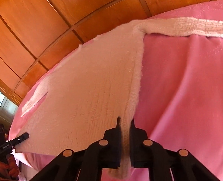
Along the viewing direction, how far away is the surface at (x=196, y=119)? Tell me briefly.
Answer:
The depth of the surface at (x=196, y=119) is 4.2in.
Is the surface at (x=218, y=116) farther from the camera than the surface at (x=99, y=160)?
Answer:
Yes.
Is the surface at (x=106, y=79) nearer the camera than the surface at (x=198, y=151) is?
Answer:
No.
